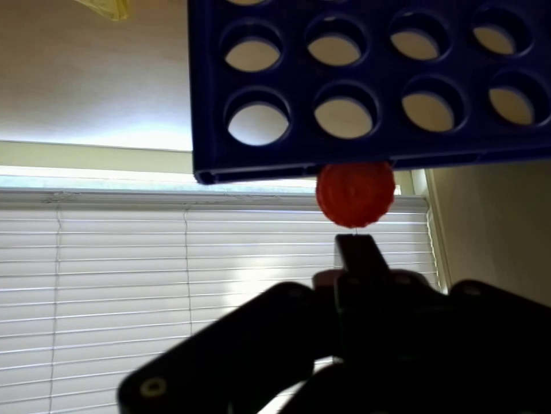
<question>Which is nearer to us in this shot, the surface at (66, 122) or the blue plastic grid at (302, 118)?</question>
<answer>The blue plastic grid at (302, 118)</answer>
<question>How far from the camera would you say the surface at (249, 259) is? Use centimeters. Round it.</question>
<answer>Roughly 75 centimeters</answer>
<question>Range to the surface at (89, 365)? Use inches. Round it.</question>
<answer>Roughly 24 inches</answer>
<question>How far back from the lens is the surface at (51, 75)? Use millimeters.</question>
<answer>Roughly 495 millimeters</answer>
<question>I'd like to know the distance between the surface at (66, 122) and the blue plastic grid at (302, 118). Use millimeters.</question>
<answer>Roughly 546 millimeters</answer>
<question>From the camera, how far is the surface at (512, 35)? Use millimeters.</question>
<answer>Roughly 177 millimeters</answer>
